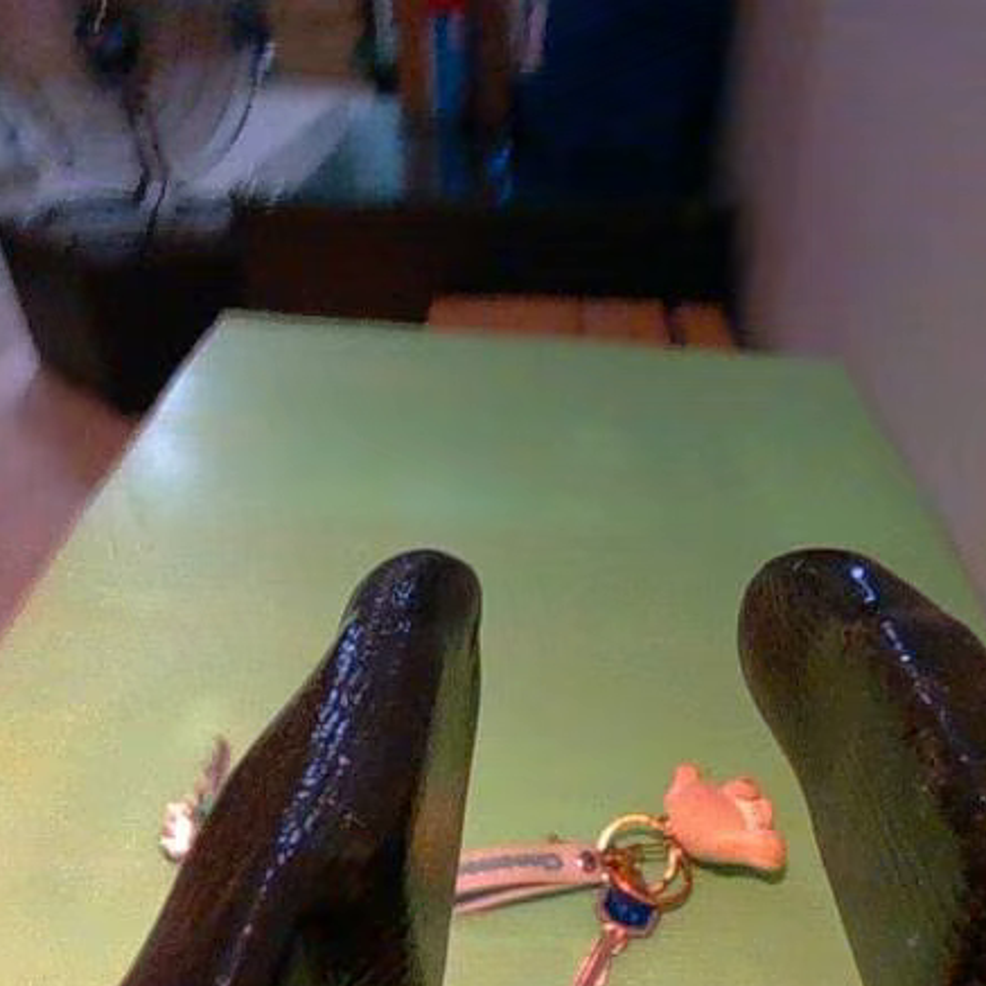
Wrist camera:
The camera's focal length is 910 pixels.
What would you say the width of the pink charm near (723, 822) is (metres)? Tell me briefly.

Around 0.039 m, I'd say.

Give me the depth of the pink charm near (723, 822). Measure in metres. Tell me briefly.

It's 0.299 m away.

